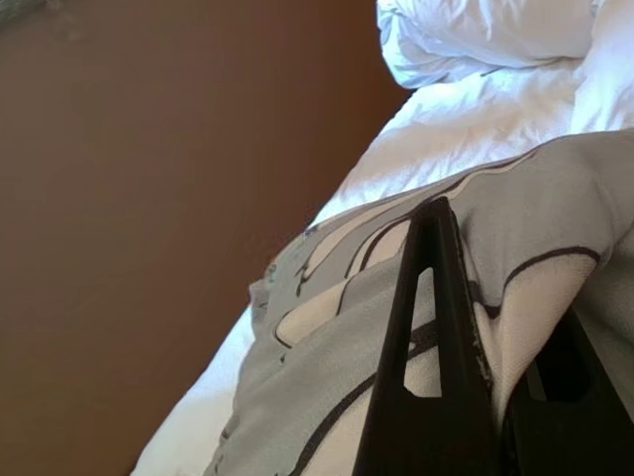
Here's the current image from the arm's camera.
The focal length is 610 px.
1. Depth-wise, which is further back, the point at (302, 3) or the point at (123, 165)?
the point at (302, 3)
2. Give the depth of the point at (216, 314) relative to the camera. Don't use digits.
one hundred eighty-nine centimetres
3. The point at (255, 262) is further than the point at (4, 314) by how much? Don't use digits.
fifty-one centimetres
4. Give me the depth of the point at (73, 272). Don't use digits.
one hundred sixty centimetres
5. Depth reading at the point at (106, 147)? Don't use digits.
one hundred sixty-seven centimetres
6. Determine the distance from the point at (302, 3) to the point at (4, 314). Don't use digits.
one hundred forty centimetres
